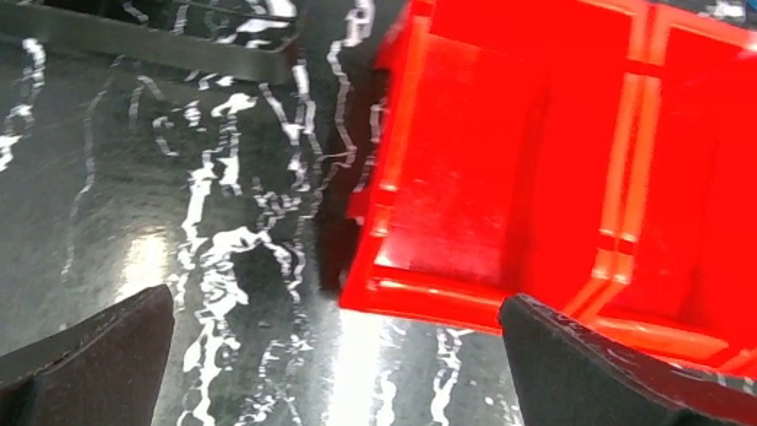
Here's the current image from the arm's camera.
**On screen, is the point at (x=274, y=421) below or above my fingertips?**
Below

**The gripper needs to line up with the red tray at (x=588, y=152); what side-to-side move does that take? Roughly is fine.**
13 cm right

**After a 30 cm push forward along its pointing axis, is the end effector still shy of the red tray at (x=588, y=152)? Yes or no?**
No

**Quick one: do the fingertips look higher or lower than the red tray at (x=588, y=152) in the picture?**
Lower

